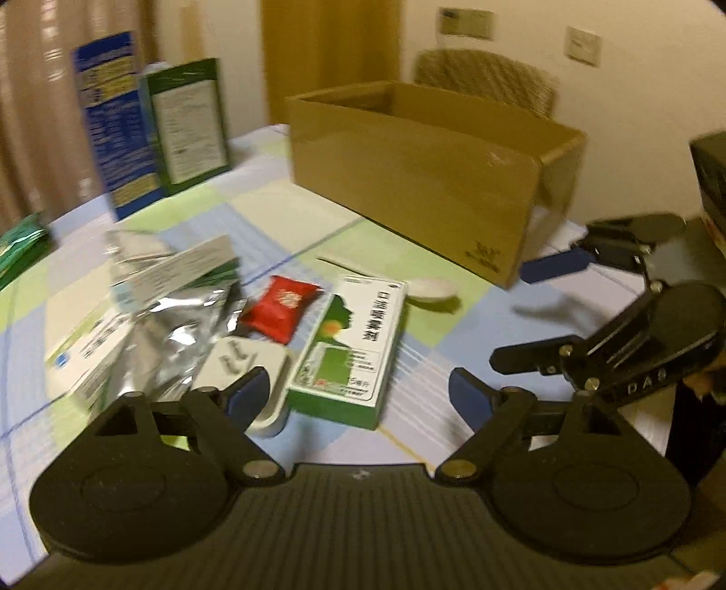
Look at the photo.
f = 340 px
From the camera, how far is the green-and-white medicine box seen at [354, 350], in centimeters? 21.3 cm.
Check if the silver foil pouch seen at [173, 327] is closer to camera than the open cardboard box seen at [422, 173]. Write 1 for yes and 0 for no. 1
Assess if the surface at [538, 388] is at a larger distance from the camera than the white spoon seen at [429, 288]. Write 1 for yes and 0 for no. 0
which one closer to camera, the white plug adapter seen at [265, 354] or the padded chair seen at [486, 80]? The white plug adapter.
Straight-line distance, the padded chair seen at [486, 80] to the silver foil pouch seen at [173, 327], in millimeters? 890 mm.
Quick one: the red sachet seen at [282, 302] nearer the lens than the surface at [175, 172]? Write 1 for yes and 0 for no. 1
